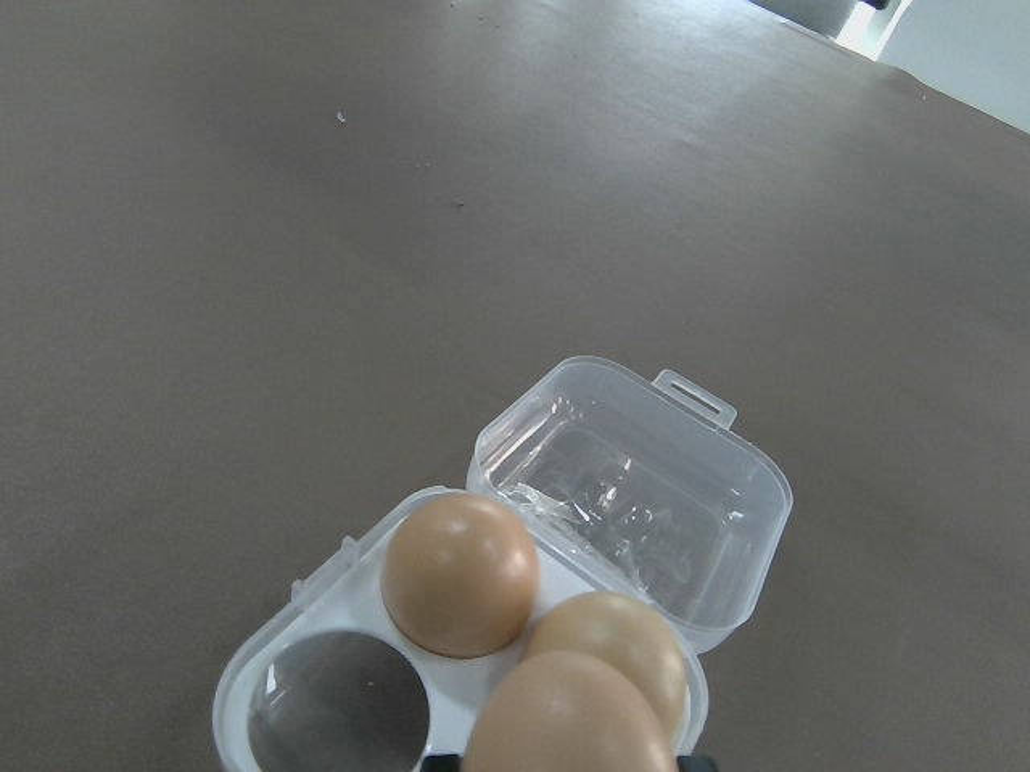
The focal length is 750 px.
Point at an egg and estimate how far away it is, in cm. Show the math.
Location: (459, 583)
Opposite edges: (437, 651), (484, 498)
Span in pixels = √((484 − 437)² + (651 − 498)²) = 160 px
True span ≈ 4.0 cm
Depth = focal length × true span / span in pixels = 750 × 4.0 / 160 = 18.8 cm
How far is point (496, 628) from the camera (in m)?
0.185
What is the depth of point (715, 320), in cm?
40.2
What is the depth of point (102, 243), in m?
0.312
